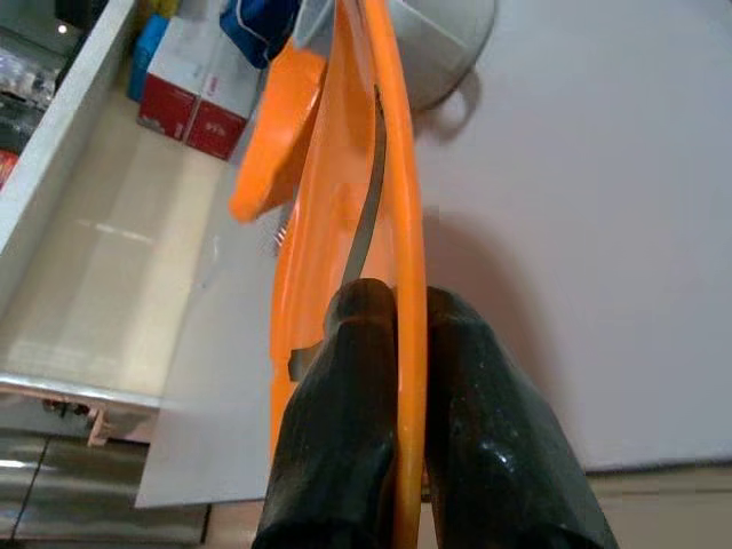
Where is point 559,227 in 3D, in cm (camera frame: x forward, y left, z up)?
(15.0, -6.3, 1.3)

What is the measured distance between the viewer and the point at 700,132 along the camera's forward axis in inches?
4.60

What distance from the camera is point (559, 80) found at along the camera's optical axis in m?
0.170

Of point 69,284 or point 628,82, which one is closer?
point 628,82

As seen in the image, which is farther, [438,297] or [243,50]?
[243,50]

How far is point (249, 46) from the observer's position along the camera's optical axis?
2.721 feet

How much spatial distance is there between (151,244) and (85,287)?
13.5 centimetres

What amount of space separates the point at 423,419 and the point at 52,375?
0.855 meters

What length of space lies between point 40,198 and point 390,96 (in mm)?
747

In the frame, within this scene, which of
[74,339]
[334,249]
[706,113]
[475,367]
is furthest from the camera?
[74,339]

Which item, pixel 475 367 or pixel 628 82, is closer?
pixel 475 367

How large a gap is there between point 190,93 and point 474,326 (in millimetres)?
909

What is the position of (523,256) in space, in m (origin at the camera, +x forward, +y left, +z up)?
(0.162, -0.055, 0.004)

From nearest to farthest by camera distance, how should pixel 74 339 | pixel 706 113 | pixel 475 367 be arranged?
1. pixel 475 367
2. pixel 706 113
3. pixel 74 339

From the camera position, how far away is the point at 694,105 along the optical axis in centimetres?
12.1

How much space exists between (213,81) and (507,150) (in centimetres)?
83.3

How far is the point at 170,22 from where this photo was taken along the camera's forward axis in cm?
86.0

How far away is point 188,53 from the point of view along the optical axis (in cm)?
86.2

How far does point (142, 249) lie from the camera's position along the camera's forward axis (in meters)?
0.864

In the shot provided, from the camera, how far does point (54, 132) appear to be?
2.144ft

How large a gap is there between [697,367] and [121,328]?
868mm

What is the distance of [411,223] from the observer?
69mm

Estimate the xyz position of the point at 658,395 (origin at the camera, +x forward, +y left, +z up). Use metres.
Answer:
(0.106, -0.067, -0.029)
